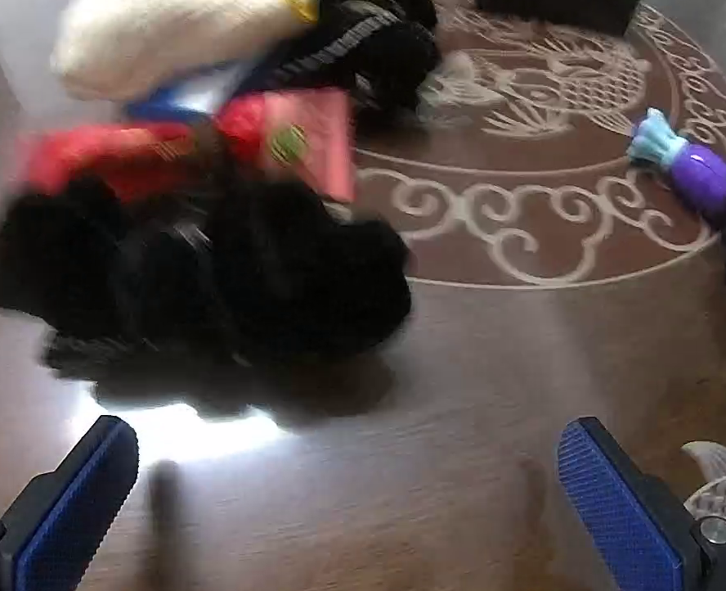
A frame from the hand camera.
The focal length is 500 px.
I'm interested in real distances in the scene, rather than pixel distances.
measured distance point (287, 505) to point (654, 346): 12.4 cm.
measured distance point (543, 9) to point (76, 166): 25.4 cm.
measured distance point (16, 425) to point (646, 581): 16.8 cm.
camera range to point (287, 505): 12.1 cm.
